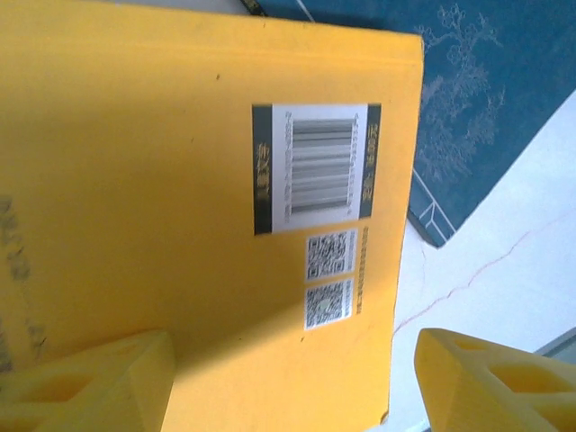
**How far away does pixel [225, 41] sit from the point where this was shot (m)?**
about 0.08 m

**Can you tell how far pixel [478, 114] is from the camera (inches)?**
about 5 in

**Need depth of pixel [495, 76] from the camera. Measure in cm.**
about 14 cm

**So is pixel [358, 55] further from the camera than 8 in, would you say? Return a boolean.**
false

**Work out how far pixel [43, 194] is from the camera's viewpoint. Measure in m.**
about 0.07 m

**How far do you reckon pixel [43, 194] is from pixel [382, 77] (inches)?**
about 3 in

